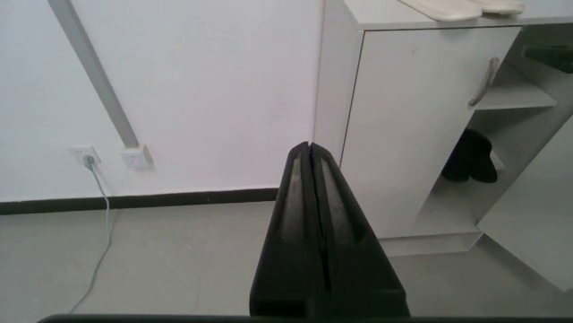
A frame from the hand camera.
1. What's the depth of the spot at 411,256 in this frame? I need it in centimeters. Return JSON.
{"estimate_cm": 88.2}
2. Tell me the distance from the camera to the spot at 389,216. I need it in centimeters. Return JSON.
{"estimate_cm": 69.9}
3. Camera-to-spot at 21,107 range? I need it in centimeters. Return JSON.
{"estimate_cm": 68.2}
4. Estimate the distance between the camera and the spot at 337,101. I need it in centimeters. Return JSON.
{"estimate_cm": 50.4}
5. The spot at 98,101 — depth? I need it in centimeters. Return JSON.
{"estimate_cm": 68.5}
